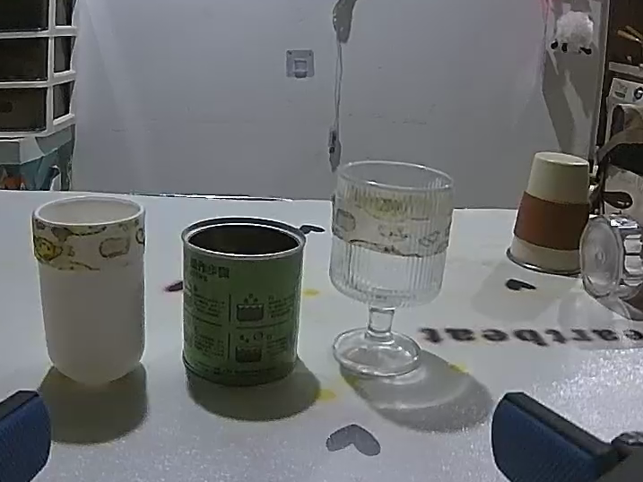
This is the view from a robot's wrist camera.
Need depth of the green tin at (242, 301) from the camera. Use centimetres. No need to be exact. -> 38 cm
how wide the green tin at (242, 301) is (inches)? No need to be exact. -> 3 in
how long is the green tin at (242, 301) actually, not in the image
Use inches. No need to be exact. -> 4 in
